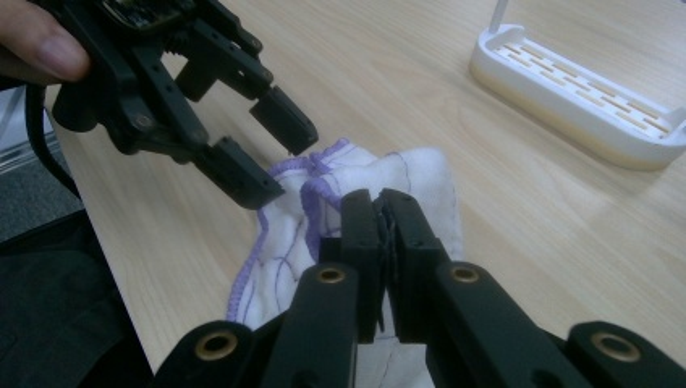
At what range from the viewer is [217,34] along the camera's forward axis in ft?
0.615

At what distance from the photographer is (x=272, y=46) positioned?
323mm

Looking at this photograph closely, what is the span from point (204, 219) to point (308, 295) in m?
0.167

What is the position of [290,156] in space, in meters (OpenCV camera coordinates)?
(-0.036, -0.026, 0.243)

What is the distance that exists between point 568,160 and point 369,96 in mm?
152

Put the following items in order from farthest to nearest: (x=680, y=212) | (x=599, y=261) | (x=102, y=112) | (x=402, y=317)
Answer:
(x=680, y=212) → (x=599, y=261) → (x=102, y=112) → (x=402, y=317)

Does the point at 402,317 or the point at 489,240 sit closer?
the point at 402,317

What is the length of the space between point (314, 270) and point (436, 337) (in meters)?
0.028

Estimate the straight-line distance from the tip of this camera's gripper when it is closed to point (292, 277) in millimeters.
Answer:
87

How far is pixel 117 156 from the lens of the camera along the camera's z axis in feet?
0.789

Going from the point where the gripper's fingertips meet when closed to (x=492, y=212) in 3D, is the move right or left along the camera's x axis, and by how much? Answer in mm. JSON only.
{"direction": "right", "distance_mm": 84}

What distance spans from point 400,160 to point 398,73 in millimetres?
153

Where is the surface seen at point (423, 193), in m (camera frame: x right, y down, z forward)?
(0.040, 0.000, 0.173)

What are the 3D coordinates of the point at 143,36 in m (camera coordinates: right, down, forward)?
(-0.087, -0.069, 0.152)

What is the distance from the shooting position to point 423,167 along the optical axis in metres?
0.176

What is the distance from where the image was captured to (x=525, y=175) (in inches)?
9.31

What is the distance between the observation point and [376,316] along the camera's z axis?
0.080 meters

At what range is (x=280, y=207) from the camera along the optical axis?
0.204 m

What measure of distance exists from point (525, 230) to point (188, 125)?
193 mm

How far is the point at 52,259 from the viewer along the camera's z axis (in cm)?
26.3

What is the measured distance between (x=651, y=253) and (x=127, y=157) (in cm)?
33.5

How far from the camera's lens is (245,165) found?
0.164 meters

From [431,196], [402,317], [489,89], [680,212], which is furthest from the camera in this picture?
[489,89]

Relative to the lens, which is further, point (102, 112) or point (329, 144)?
point (329, 144)

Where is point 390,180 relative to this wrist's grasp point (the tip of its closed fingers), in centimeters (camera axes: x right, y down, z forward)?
(1.4, -1.3, 5.6)

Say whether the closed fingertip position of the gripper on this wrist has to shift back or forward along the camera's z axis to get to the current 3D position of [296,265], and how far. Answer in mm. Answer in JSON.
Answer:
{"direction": "forward", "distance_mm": 73}

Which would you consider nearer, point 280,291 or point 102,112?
point 102,112
